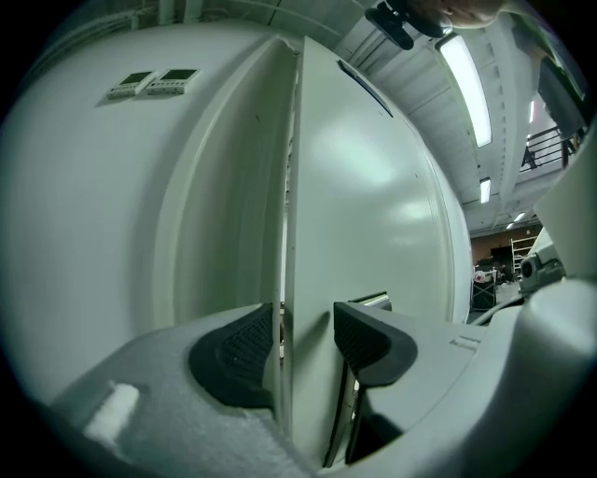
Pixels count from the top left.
The distance from the camera to the spot at (380, 196) is 14.6 centimeters.
The distance from the camera to the spot at (301, 297) is 9.7 centimeters.
The distance from the camera to the spot at (248, 255) is 12.5 centimeters.
